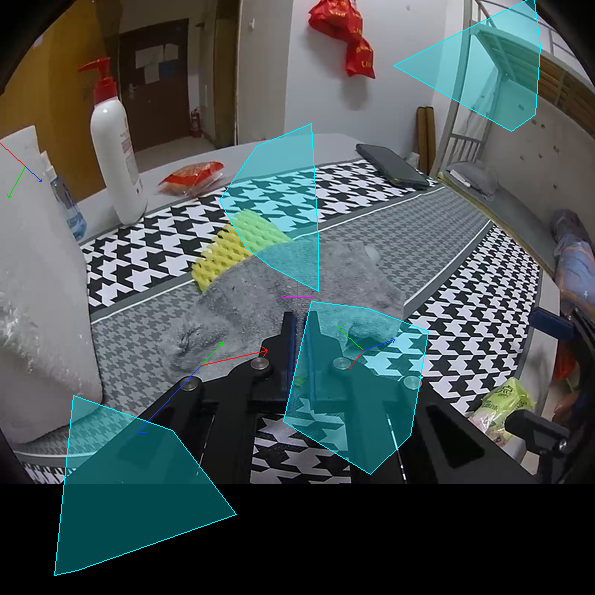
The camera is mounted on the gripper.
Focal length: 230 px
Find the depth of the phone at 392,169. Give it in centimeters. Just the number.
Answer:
32.0
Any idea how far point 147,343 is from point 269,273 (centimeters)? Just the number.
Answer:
10.0
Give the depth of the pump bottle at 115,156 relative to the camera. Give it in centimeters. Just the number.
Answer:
15.5
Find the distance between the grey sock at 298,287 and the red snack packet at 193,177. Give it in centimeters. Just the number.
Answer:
20.3
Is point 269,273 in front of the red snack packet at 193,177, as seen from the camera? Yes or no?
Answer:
yes
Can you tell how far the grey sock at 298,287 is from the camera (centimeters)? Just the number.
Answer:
13.0
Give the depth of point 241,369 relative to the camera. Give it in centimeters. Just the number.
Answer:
7.4
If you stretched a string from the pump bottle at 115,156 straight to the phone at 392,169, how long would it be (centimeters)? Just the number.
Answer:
37.0
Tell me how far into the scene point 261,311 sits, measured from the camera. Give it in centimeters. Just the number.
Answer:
12.6
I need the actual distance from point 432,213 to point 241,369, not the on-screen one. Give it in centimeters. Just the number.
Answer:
29.2
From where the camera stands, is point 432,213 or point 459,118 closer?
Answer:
point 432,213
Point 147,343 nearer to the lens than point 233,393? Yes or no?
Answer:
no
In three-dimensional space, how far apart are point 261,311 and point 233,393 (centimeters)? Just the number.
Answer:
6.5
